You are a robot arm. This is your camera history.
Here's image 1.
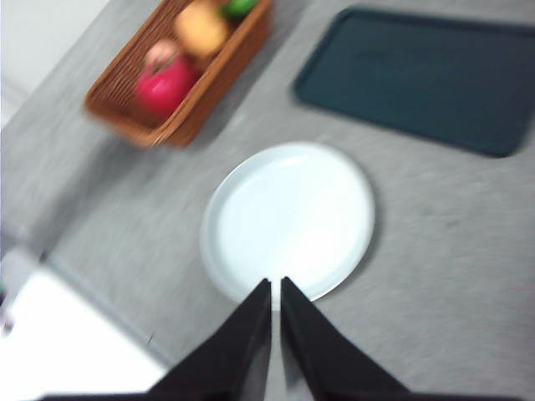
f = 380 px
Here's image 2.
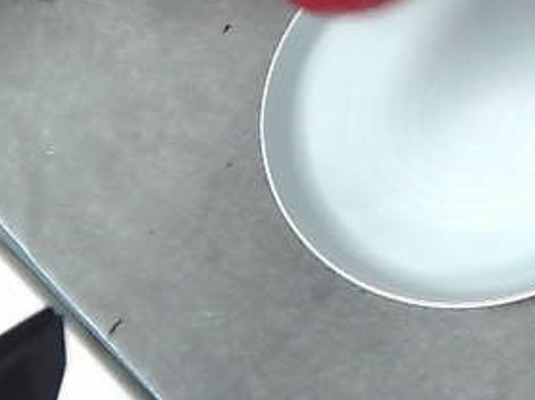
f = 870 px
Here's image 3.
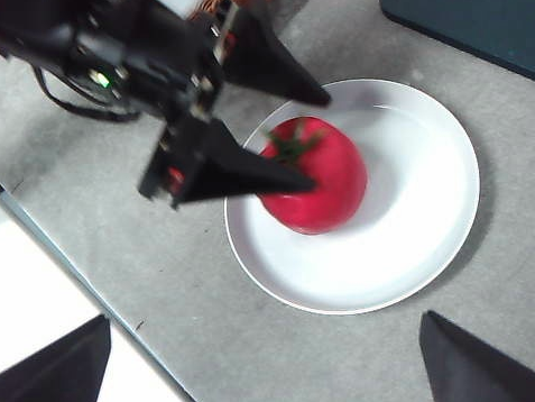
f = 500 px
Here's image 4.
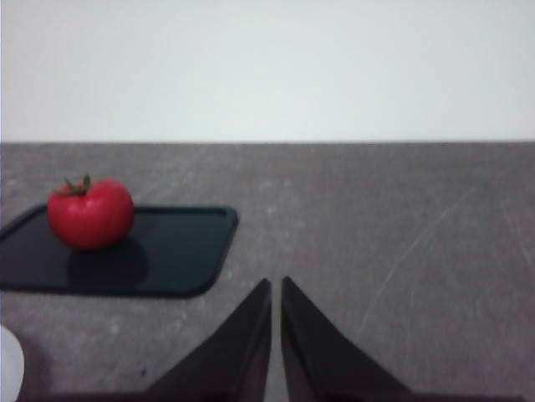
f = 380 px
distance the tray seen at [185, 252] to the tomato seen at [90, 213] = 3.9 inches
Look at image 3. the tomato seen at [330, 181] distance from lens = 12.8 inches
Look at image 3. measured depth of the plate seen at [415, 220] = 13.9 inches
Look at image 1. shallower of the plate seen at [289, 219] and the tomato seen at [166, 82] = the plate
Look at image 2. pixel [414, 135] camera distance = 14.9 inches
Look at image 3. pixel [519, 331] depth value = 12.1 inches
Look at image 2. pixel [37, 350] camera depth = 4.6 inches
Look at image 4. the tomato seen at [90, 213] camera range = 14.5 inches
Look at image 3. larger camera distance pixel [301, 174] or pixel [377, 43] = pixel [377, 43]
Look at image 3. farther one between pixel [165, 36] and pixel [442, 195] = pixel [442, 195]
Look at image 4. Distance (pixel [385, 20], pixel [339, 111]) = 6.4 inches
